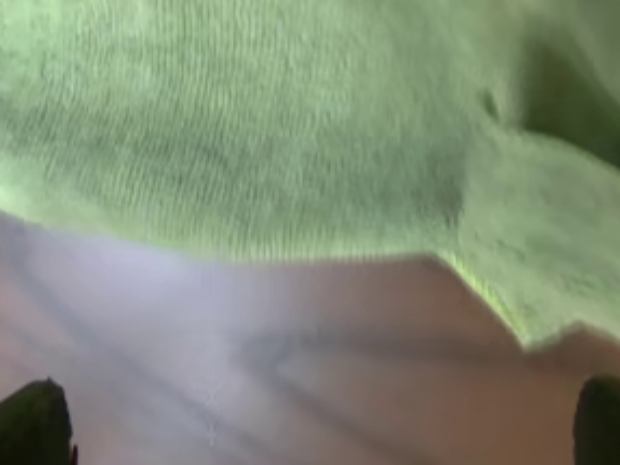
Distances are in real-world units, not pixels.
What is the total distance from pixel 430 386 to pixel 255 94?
0.11m

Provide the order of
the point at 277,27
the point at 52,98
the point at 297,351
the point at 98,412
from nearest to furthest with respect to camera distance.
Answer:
the point at 277,27, the point at 52,98, the point at 297,351, the point at 98,412

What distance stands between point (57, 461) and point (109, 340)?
0.498ft

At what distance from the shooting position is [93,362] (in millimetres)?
247

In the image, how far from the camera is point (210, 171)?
20.3 cm

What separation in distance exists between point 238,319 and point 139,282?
0.04m

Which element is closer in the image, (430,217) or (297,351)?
(430,217)

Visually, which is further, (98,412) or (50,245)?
(98,412)

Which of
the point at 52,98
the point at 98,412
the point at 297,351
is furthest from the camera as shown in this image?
the point at 98,412

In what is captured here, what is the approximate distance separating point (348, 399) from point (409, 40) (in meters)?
0.12

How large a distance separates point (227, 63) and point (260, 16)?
16 millimetres

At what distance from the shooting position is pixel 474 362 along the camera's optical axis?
8.70 inches

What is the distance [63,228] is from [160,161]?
0.05 metres

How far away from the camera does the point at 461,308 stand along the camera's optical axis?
215 mm

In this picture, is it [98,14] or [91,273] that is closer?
[98,14]

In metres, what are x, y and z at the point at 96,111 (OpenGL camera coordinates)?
(-0.063, 0.036, -0.203)

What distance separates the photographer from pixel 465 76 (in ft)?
0.58

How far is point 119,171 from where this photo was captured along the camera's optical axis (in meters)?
0.21

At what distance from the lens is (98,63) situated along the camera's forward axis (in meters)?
0.20

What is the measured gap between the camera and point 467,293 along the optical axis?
213mm

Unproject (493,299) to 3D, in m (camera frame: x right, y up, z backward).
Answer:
(0.054, -0.019, -0.209)

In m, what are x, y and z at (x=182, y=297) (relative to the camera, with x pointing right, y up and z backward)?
(-0.042, -0.021, -0.232)

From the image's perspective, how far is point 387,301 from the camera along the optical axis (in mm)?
219
